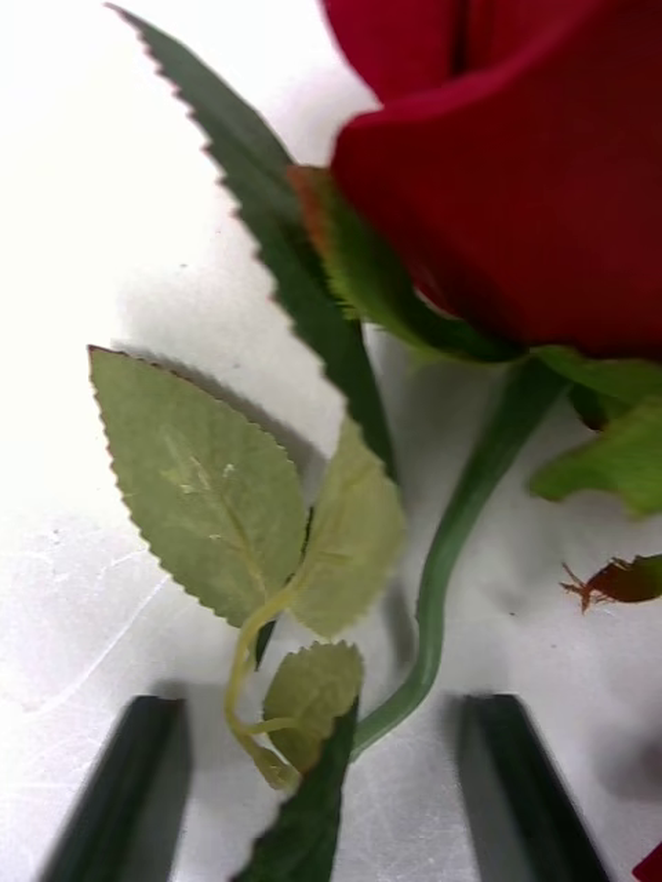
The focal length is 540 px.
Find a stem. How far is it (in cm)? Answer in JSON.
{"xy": [457, 551], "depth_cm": 9.7}
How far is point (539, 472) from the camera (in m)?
0.090
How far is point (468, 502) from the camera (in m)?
0.096
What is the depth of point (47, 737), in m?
0.102
